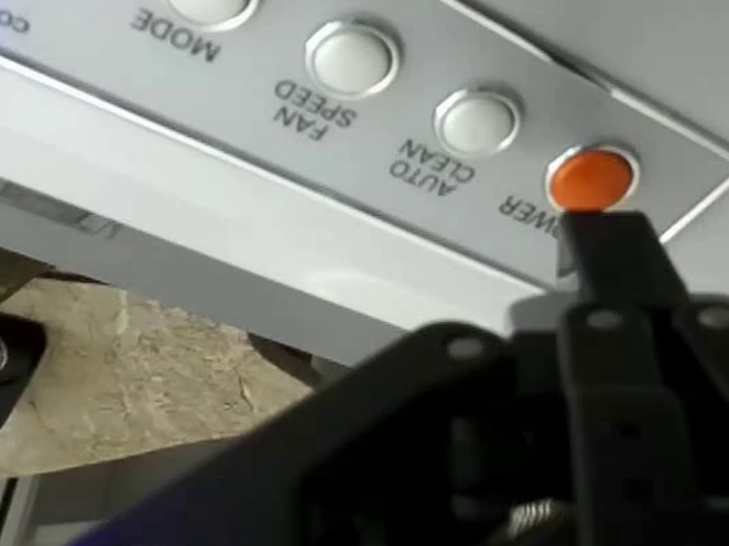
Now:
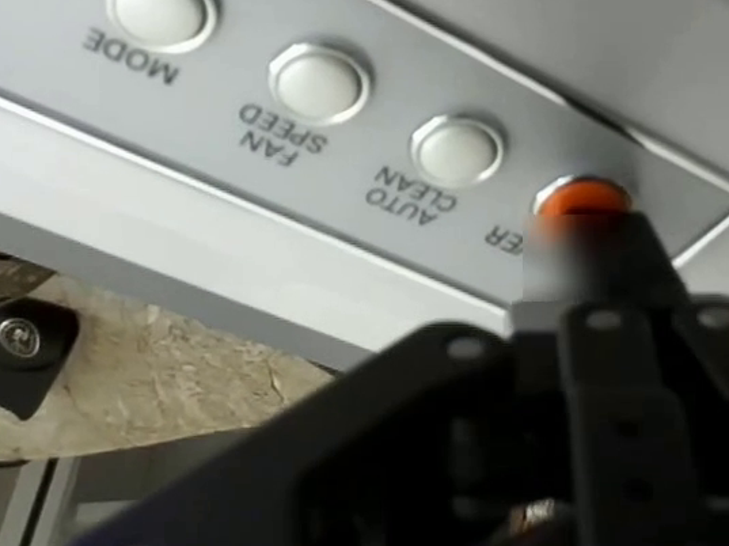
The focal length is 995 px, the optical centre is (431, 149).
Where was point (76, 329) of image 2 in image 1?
[44, 342]
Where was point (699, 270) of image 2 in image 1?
[696, 236]
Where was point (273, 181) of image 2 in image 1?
[303, 155]
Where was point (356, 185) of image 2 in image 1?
[381, 158]
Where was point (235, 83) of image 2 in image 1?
[273, 59]
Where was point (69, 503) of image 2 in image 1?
[28, 525]
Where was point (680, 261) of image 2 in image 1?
[675, 234]
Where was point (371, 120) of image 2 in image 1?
[398, 93]
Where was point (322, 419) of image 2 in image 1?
on the gripper
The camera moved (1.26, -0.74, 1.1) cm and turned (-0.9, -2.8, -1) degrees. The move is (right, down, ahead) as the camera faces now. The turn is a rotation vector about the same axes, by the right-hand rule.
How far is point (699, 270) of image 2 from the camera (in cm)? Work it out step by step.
Same point in image 1: (696, 236)
Lens distortion: small
Corrected for the turn = (696, 236) rotated by (0.9, 2.8, 1) degrees = (747, 227)
Parallax in x = 747 - 699 = 48 px
Pixels from centre = 747 - 431 = 316 px
Depth = (focal length × move right - pixels from centre × move ahead) / parallax = (995 × 1.26 - 316 × 1.1) / 48 = (1253.7 - 347.6) / 48 = 906.1 / 48 = 18.9 cm
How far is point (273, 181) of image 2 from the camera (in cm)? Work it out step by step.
Same point in image 1: (303, 155)
Lens distortion: small
Corrected for the turn = (303, 155) rotated by (0.9, 2.8, 1) degrees = (352, 138)
Parallax in x = 352 - 273 = 79 px
Pixels from centre = 352 - 431 = -79 px
Depth = (focal length × move right - pixels from centre × move ahead) / parallax = (995 × 1.26 - (-79) × 1.1) / 79 = (1253.7 - (-86.9)) / 79 = 1340.6 / 79 = 17.0 cm
